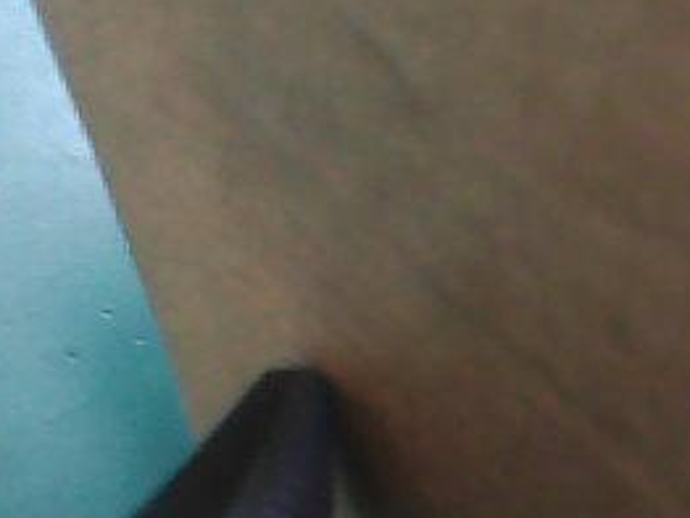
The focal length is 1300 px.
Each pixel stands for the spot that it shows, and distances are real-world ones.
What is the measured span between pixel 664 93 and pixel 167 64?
0.216 feet

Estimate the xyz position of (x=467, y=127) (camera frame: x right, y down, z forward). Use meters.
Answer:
(0.007, -0.008, 0.079)

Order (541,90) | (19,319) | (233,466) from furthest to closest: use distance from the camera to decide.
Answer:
(19,319), (233,466), (541,90)

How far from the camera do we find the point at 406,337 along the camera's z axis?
0.101 meters

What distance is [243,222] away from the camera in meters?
0.121

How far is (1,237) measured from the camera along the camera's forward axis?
346 millimetres

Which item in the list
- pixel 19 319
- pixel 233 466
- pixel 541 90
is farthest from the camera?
pixel 19 319

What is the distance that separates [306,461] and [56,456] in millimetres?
246

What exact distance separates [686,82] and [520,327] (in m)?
0.028

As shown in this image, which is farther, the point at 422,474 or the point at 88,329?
the point at 88,329

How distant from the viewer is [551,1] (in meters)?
0.066

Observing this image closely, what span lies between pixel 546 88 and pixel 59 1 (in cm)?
8.1

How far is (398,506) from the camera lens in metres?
0.120

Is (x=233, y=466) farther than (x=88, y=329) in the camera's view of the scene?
No

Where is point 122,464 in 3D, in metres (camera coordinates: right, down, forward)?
(-0.054, 0.050, 0.343)

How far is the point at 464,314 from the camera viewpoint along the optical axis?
3.56 inches

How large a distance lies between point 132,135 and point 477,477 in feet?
0.188

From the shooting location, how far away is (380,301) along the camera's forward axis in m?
0.102

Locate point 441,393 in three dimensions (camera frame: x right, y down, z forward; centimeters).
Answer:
(0.7, 1.0, 10.0)

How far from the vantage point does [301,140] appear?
0.330 feet

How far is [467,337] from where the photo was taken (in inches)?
3.61

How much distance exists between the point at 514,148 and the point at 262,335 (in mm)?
60

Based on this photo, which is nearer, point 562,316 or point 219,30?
point 562,316
